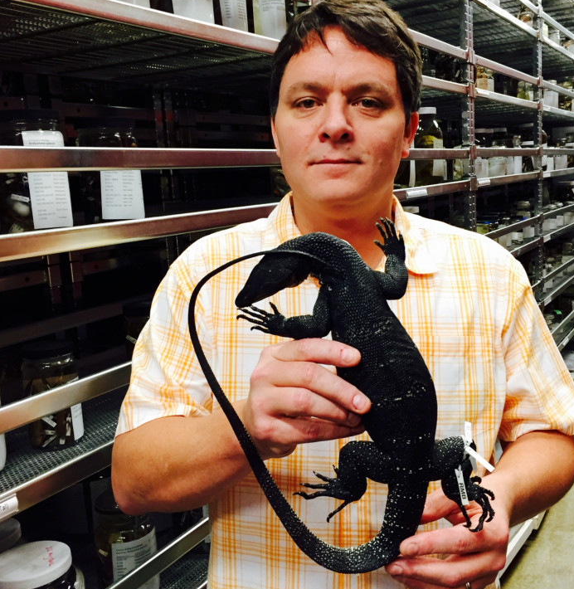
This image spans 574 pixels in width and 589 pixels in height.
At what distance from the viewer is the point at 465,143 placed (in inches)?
107

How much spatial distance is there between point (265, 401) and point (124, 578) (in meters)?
0.93

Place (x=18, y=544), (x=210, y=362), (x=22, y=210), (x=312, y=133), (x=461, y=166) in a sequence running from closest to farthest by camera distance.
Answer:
(x=312, y=133) < (x=210, y=362) < (x=22, y=210) < (x=18, y=544) < (x=461, y=166)

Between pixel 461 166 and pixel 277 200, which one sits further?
pixel 461 166

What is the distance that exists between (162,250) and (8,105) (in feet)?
2.19

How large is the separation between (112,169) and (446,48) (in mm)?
1681

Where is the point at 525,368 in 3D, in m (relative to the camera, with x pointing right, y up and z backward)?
(0.41, -0.13, -1.01)

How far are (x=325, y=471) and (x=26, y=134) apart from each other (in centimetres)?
86

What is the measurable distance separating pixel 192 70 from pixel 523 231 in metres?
2.66

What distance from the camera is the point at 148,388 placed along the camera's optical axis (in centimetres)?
98

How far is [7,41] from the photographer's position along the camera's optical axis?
135 centimetres

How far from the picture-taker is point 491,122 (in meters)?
4.43

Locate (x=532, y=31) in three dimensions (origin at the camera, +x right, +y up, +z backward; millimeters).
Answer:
(1410, 1510, -3394)

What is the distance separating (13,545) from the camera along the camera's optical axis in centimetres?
139

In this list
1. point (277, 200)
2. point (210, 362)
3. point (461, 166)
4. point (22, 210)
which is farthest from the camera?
point (461, 166)

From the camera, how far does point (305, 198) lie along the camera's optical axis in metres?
0.91

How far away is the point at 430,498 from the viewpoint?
737 millimetres

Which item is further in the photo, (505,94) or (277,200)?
(505,94)

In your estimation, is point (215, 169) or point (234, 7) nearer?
point (234, 7)

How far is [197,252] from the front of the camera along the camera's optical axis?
1094 millimetres

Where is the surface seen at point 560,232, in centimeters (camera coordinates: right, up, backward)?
(202, 46, -435)

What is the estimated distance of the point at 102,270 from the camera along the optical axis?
6.26 feet

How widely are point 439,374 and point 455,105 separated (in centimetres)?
275
